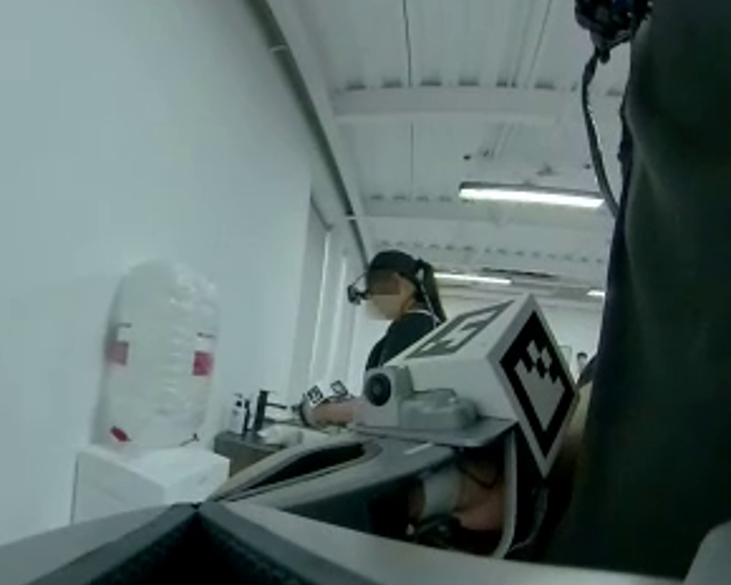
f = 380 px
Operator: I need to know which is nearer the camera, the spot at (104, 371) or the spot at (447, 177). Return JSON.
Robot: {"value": "spot at (104, 371)"}
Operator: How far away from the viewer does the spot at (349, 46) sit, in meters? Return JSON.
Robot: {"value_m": 2.22}
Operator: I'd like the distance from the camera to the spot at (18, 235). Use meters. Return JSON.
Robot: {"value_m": 0.51}
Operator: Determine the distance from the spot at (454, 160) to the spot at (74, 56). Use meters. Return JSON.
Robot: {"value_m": 3.33}
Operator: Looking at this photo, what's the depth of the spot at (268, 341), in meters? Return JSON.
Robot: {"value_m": 2.06}
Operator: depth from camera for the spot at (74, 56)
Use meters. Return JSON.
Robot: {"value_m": 0.62}
